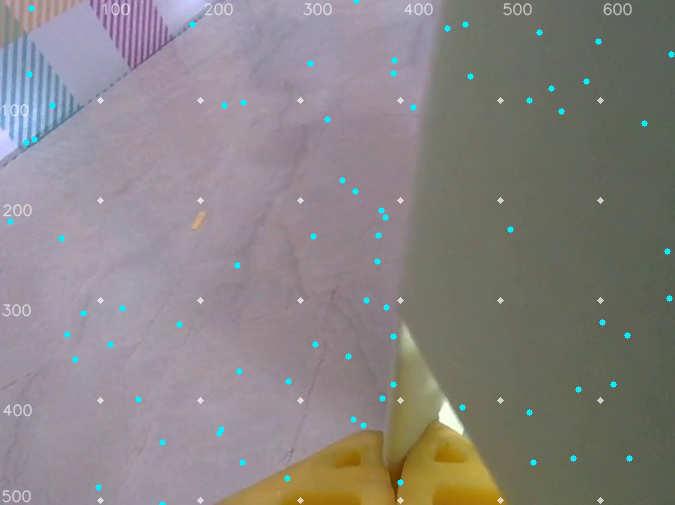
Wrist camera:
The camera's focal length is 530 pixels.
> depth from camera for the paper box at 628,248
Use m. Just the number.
0.045
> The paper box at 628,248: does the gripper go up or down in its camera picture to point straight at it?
up
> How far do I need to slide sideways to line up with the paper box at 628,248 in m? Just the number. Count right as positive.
0.019
